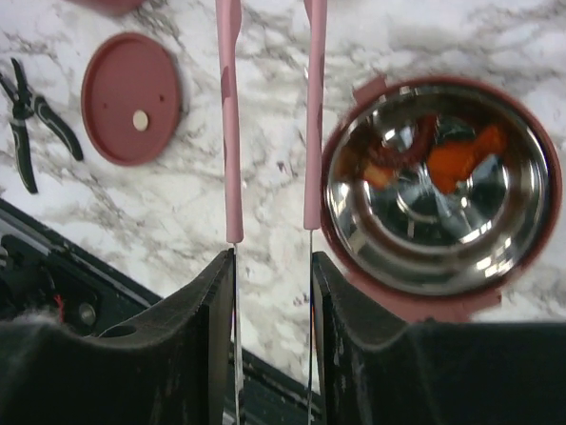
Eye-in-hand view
farther from camera (point column 275, row 264 vs point column 227, row 363): point column 275, row 264
farther from camera (point column 32, row 246 vs point column 125, row 84): point column 32, row 246
point column 121, row 26 or point column 388, row 321 in front: point column 388, row 321
point column 258, row 212 camera distance: 15.3 inches
measured distance point column 275, row 264 to point column 227, row 363: 11.1 inches
